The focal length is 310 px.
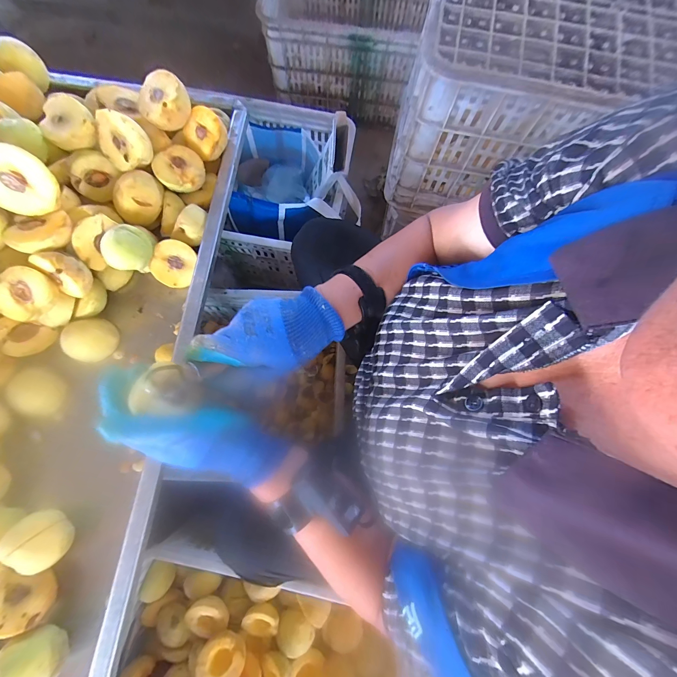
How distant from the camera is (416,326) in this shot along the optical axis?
290 mm

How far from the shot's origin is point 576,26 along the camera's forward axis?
1.398 feet

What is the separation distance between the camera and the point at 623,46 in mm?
419

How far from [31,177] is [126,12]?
1281 mm

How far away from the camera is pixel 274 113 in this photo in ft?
2.539

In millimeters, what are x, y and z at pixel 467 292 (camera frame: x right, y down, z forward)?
(106, -38, 253)

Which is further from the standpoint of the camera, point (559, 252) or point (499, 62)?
point (499, 62)

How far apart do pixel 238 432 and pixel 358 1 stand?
161.3 centimetres

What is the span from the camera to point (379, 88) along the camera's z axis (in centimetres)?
100.6

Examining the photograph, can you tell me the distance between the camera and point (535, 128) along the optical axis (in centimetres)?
45.6

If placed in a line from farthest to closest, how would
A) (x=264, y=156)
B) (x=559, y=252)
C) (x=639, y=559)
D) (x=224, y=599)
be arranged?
(x=264, y=156), (x=224, y=599), (x=559, y=252), (x=639, y=559)

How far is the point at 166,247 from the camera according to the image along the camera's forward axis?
45.2cm

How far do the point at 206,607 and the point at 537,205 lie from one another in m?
0.721

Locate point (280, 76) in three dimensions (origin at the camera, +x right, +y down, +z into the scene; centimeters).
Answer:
(-18.8, -85.1, 100.1)

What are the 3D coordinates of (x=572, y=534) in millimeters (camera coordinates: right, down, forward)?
(119, 100, 157)

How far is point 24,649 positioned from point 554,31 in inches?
39.82

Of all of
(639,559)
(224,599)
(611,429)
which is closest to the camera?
(639,559)

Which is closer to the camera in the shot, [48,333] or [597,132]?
[597,132]

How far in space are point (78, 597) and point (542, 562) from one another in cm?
56.3

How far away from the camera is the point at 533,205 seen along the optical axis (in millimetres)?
240

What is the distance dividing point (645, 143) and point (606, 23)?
0.451 meters

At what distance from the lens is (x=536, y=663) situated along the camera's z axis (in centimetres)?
15.4
